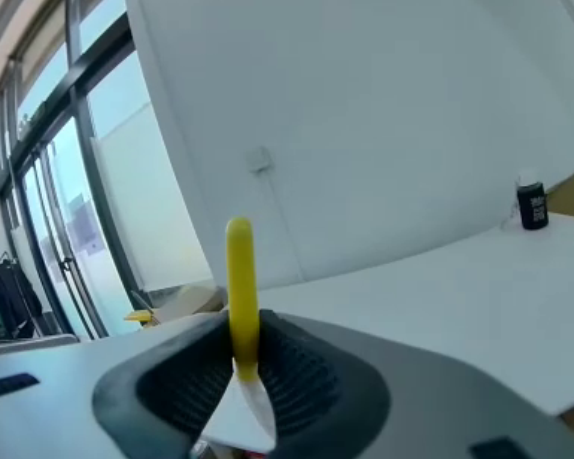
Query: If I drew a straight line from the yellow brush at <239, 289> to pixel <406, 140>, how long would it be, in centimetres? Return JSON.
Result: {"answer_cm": 78.7}
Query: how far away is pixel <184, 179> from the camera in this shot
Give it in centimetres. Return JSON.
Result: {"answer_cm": 84.9}
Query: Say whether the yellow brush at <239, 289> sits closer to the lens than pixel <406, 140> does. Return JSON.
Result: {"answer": true}
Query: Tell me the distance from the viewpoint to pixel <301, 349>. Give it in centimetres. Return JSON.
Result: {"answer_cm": 8.1}
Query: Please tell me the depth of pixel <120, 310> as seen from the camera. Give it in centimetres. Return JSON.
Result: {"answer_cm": 153.9}
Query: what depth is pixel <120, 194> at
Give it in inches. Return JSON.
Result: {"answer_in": 51.3}
